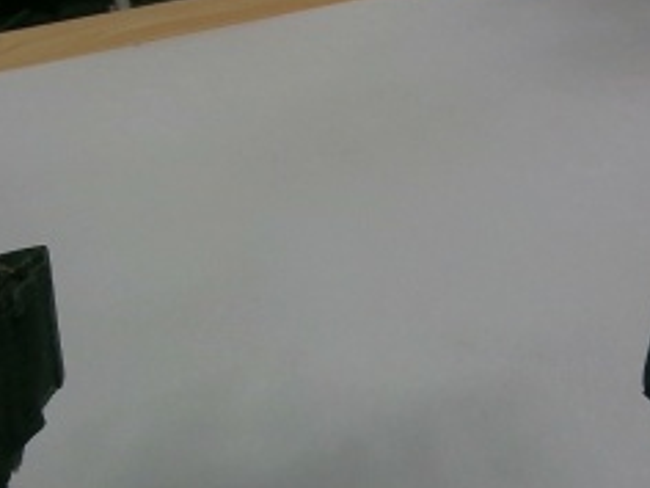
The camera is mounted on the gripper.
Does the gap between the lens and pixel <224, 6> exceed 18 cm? Yes.
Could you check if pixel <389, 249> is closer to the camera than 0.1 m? No.
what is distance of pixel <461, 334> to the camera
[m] From the lens, pixel <461, 334> is about 0.219 m away.
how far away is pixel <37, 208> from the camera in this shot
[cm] Relative to the camera, pixel <37, 208> sits at a depth of 25.5 cm.
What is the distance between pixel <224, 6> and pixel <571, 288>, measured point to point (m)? As the crow flies, pixel <224, 6> to pixel <571, 288> is 0.328 m.
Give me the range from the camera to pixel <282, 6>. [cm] Seen from the camera, pixel <282, 6> lies at a depth of 44.3 cm.
